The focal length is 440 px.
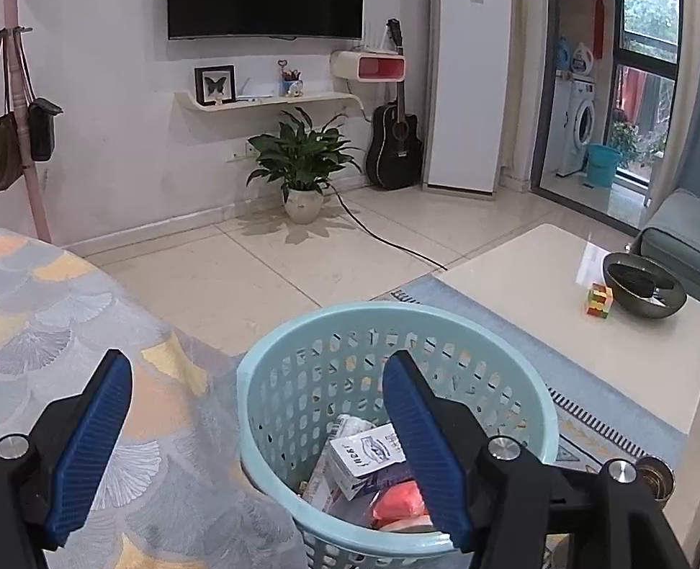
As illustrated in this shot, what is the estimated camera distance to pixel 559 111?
2972mm

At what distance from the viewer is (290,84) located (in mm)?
2013

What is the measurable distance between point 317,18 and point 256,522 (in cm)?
219.2

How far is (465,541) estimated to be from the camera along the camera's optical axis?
2.67 inches

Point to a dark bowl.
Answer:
[644,287]

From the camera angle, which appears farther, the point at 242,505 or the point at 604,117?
the point at 604,117

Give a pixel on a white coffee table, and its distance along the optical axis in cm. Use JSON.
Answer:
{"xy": [550, 315], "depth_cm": 91.5}

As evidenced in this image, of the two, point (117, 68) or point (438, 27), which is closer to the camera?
point (117, 68)

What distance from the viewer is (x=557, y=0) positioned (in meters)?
2.273

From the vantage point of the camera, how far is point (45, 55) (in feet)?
3.968

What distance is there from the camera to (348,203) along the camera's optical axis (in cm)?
240.4

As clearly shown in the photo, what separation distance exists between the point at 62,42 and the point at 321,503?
5.722 ft

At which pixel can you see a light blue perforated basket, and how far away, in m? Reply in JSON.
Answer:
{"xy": [320, 351], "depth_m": 0.438}

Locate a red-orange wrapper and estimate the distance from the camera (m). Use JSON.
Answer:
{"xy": [398, 503], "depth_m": 0.373}

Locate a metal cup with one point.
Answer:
[654,477]

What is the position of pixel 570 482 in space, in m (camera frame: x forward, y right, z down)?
(0.075, 0.046, 0.039)

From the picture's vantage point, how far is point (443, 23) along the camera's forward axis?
2.181 m

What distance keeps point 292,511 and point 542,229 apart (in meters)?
1.289

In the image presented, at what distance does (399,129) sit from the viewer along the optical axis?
2.548m

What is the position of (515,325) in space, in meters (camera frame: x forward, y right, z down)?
(0.874, 0.345, 0.088)

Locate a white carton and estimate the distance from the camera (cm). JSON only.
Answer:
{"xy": [363, 456], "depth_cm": 39.5}

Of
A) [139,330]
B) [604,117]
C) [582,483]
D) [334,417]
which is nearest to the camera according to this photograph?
[582,483]

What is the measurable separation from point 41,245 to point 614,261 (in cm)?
122.4
